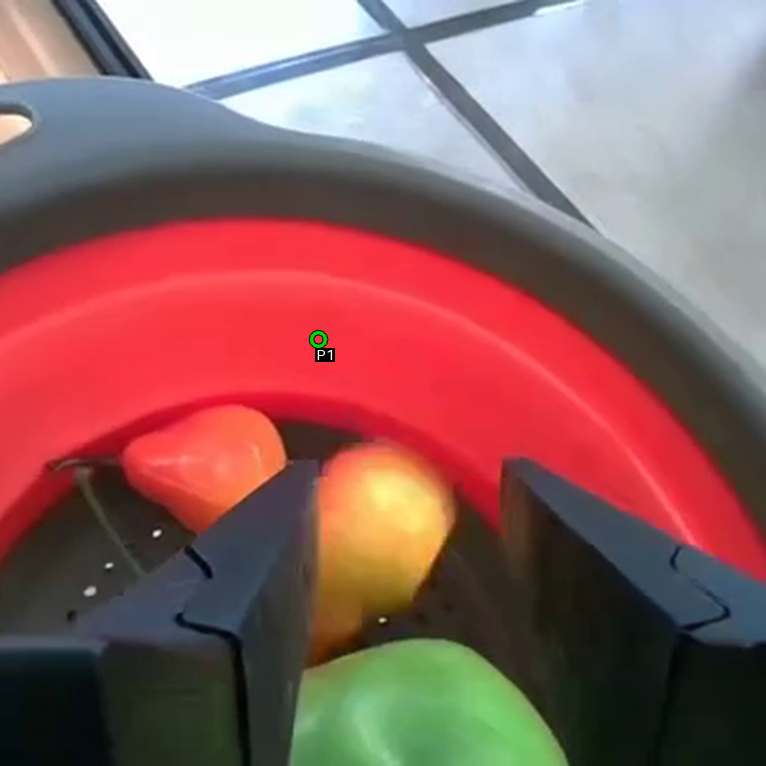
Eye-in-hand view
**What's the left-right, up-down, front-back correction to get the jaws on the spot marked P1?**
1 inch left, 0 inches up and 2 inches forward

